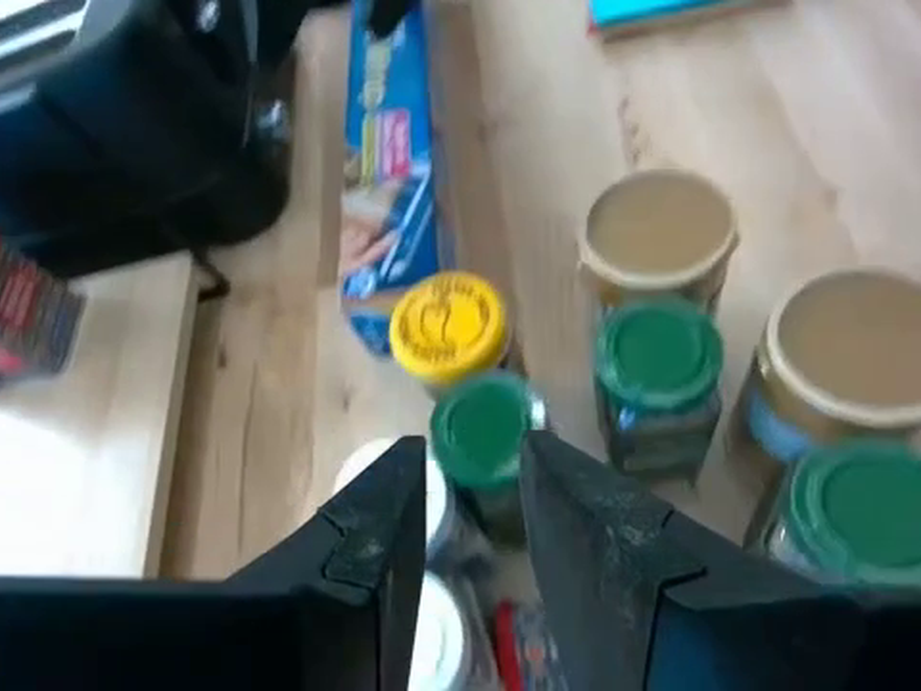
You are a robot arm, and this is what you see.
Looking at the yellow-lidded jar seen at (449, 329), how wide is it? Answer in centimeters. Looks like 4.9 centimeters.
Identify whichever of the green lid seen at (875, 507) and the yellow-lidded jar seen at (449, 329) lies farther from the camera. The yellow-lidded jar sits farther back.
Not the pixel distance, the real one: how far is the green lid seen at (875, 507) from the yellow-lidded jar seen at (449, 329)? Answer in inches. approx 6.0 inches
